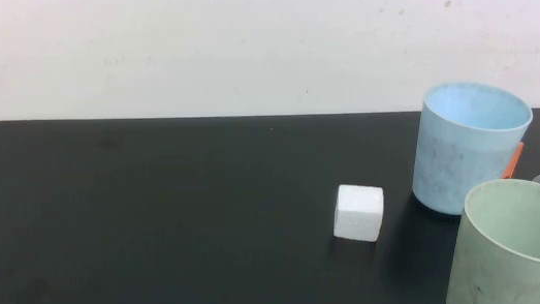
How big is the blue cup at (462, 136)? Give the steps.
True span ~ 10.5 cm
Endpoints: (426, 206), (489, 86)
Span in pixels = sqrt((489 - 426)**2 + (206 - 86)**2) = 136 px
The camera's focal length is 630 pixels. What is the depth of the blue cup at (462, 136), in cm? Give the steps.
Distance from the camera = focal length * true span / span in pixels = 630 * 10.5 / 136 = 48.6 cm
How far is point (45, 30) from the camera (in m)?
0.56
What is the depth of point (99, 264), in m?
0.45
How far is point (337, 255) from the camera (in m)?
0.47
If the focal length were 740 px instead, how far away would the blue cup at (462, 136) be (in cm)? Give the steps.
Distance from the camera = focal length * true span / span in pixels = 740 * 10.5 / 136 = 57.1 cm
